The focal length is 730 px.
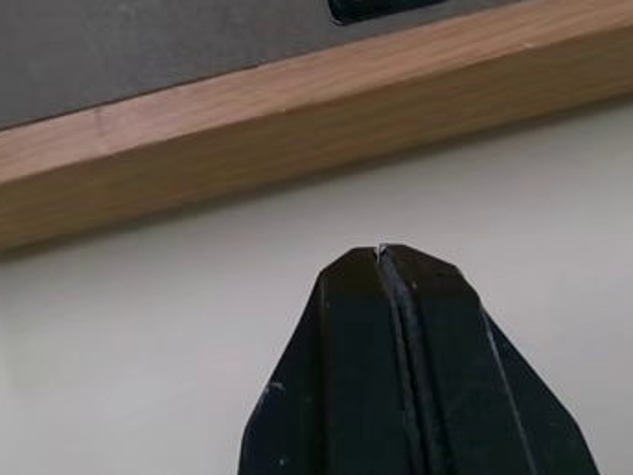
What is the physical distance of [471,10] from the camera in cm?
12.4

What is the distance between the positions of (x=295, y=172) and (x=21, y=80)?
51 mm

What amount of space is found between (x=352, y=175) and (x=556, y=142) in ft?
0.133

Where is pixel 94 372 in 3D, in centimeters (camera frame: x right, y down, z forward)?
(-4.0, 2.4, 13.1)

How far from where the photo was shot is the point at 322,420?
6.5 centimetres

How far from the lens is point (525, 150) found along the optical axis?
0.142 meters

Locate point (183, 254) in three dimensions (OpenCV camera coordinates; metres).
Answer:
(-0.025, 0.003, 0.139)

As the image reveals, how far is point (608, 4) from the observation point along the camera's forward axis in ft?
0.391

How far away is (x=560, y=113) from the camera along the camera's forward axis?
144mm

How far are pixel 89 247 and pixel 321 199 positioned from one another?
0.046 meters

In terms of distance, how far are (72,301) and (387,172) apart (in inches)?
2.56

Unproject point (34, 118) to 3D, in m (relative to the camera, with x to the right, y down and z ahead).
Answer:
(-0.047, -0.020, 0.119)

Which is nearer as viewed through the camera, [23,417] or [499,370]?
[499,370]

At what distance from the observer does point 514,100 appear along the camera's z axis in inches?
5.06

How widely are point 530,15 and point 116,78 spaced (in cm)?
7.0

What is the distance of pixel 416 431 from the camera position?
65 mm

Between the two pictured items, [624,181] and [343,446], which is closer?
[343,446]

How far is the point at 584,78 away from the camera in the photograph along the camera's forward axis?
12.8cm

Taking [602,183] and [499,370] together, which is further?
[602,183]

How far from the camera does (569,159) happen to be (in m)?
0.140

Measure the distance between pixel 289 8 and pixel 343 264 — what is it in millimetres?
58
